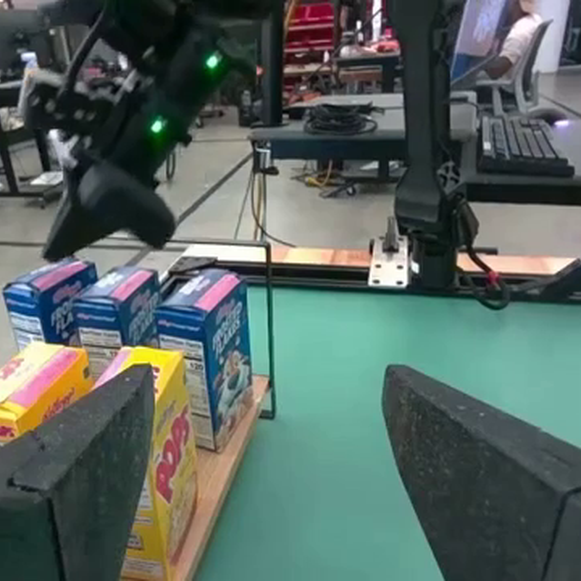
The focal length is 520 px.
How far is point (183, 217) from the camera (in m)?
3.85
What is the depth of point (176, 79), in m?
0.36
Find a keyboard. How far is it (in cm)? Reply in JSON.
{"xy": [520, 150], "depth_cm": 100.8}
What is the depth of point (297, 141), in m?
1.12
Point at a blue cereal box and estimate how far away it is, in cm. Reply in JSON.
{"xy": [202, 315], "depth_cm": 35.7}
